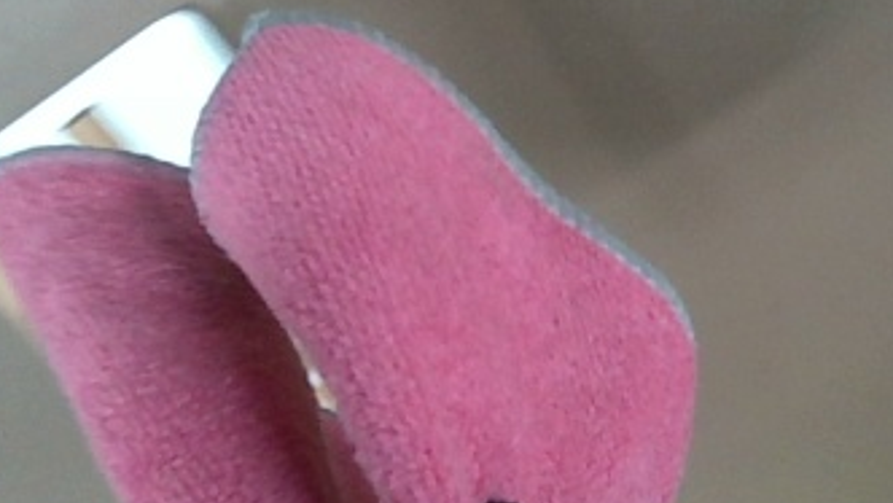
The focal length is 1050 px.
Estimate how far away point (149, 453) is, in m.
0.172
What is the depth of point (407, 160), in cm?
18.0
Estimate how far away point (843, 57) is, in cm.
47.0
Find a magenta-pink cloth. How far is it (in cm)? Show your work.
Position in the image: (501, 353)
Opposite edges: (116, 493), (597, 229)
Size in pixels = √((597 − 116)² + (493 − 229)²) = 549 px
True size ≈ 9.6 cm
Depth = focal length × true size / size in pixels = 1050 × 9.6 / 549 = 18.4 cm
